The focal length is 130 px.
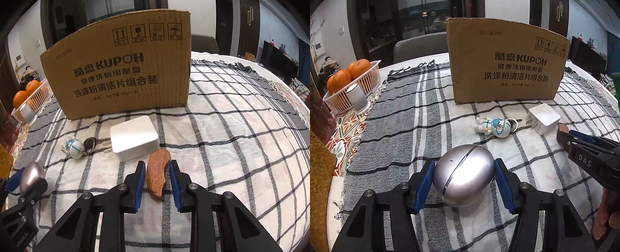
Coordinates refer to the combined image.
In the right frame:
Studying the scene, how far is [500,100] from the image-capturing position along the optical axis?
0.777ft

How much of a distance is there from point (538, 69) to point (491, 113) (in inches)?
4.87

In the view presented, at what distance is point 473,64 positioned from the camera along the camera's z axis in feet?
0.586

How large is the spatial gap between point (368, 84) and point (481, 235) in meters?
0.443

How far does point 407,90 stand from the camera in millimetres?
292

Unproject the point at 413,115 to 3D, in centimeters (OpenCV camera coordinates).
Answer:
(-9.5, -1.9, 22.0)

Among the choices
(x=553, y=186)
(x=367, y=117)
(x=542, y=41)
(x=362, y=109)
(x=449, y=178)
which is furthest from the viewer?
(x=362, y=109)

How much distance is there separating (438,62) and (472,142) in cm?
39.4

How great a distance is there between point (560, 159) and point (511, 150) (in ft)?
0.272

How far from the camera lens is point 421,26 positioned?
5.927 feet

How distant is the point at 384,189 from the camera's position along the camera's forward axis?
0.123 meters

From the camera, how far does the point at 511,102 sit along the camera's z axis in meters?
0.237

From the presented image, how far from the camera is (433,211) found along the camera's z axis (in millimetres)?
110

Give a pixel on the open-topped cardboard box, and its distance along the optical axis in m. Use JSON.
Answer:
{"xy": [506, 61], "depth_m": 0.176}

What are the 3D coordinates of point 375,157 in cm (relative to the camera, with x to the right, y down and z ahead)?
(-13.8, 4.8, 15.6)

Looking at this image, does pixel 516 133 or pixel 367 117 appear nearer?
pixel 516 133

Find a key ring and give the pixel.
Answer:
(492,126)

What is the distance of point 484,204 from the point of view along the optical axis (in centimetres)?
11.6

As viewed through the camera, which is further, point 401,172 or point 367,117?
point 367,117

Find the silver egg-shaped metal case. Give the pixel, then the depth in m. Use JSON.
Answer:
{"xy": [462, 176], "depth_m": 0.093}
